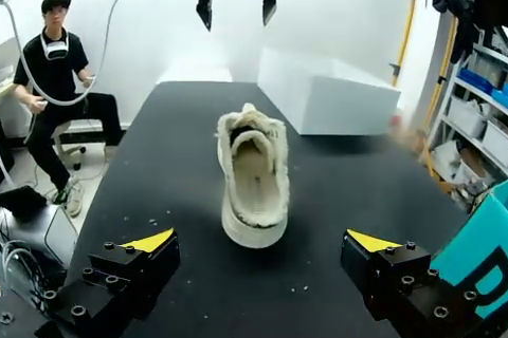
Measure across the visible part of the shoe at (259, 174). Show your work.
Physical size ≈ 7.5 cm
Edges: (224, 177), (288, 173)
Size in the image = √((288 - 224)² + (177 - 173)²) = 64 px
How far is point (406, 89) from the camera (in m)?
1.867
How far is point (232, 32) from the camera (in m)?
1.456
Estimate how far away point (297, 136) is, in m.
0.488
